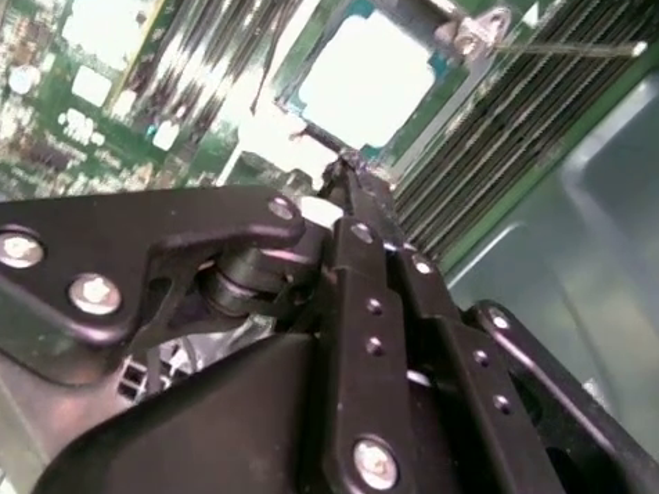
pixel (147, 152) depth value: 24.6 centimeters
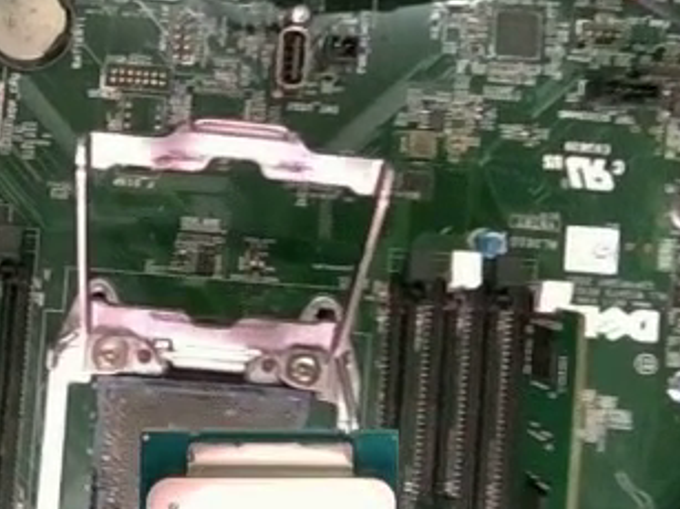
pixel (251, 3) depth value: 21.6 centimeters
